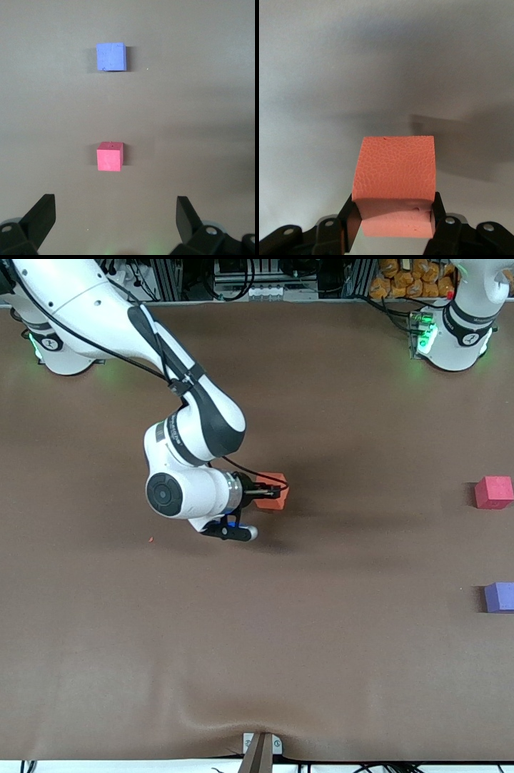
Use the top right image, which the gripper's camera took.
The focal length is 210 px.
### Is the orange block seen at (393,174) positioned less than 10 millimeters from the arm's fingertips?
nope

